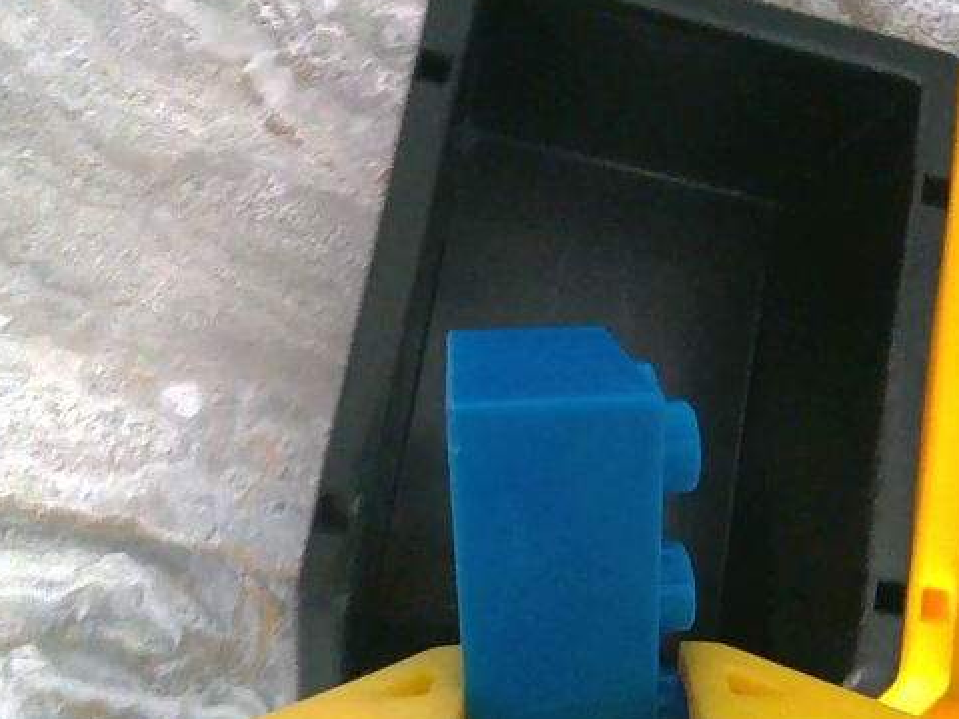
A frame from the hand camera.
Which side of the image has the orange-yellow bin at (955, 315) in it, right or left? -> right
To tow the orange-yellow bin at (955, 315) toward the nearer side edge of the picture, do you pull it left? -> no
